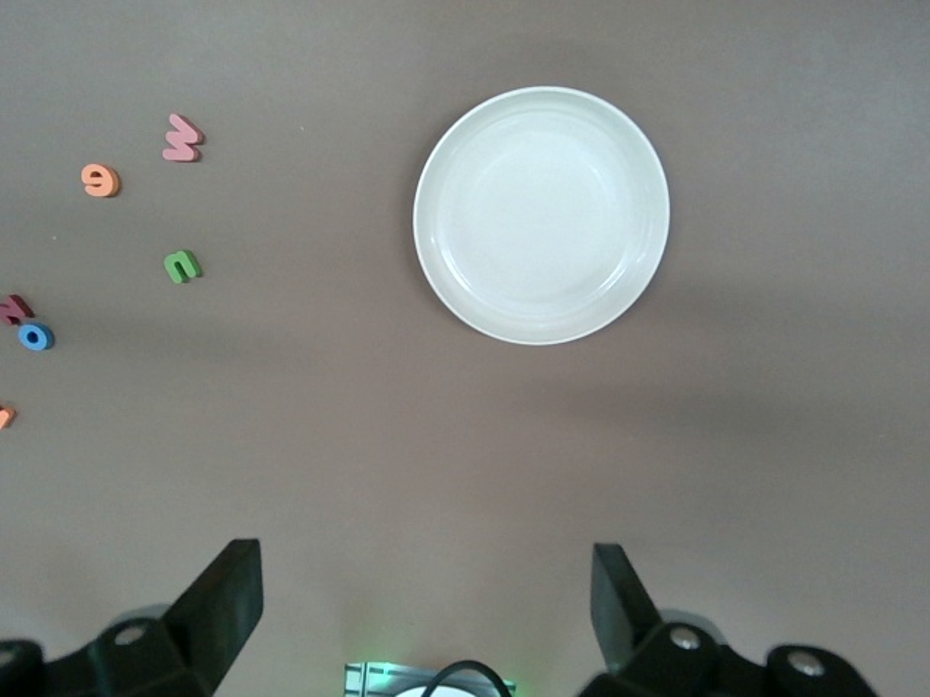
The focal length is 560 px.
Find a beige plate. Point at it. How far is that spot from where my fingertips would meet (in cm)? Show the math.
Where the fingertips would meet: pixel (431, 555), depth ≈ 16.4 cm
Beige plate: pixel (542, 215), depth ≈ 45.3 cm
Ahead = object depth − fingertip depth = 45.3 − 16.4 = 28.9 cm
Right of the fingertips ≈ 7.0 cm
Down from the fingertips ≈ -16.9 cm
Straight-line distance = √(ahead² + right² + down²) = √(28.9² + 7.0² + (-16.9)²) = 34.2 cm
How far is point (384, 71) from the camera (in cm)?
42.4
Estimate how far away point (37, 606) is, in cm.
62.8
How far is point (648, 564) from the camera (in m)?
0.573
